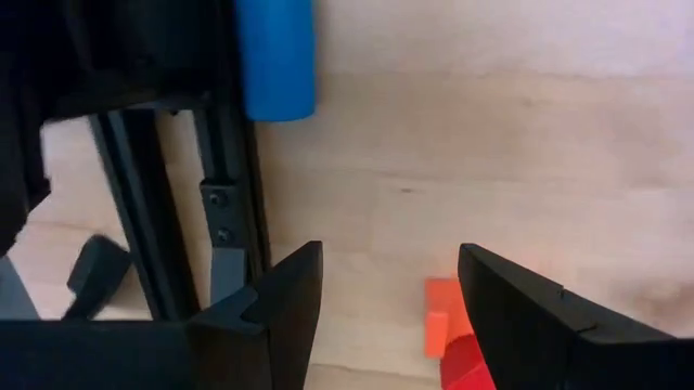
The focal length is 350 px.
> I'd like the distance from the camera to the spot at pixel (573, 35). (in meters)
~0.136 m
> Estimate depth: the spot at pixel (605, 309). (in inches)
~2.6 in
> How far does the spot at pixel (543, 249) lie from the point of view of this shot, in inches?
~7.0 in
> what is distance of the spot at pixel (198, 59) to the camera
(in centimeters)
~13.2 cm
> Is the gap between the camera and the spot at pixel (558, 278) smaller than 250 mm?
yes
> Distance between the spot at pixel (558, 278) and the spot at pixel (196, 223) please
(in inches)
~8.1 in
